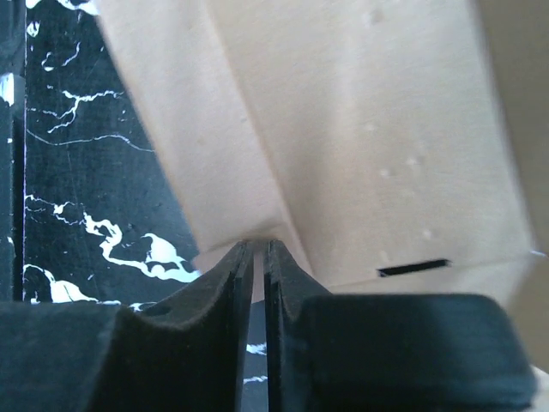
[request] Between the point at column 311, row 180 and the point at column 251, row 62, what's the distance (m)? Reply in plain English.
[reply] That's roughly 0.060 meters.
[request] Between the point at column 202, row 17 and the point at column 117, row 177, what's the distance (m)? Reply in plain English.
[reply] That's roughly 0.087 meters.
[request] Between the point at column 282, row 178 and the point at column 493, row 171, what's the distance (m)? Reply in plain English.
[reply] That's roughly 0.095 meters.
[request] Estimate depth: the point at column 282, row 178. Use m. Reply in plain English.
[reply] Approximately 0.160 meters.
